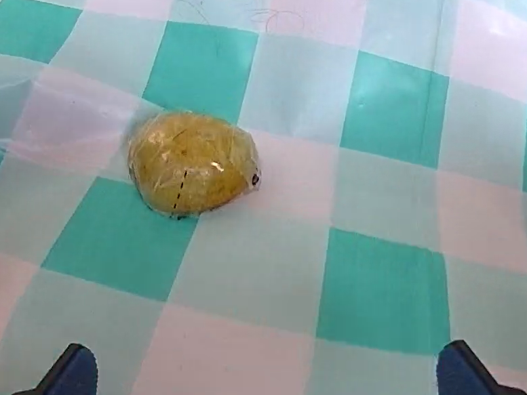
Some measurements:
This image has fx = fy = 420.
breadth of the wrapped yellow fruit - 0.06 meters
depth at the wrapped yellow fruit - 0.17 meters
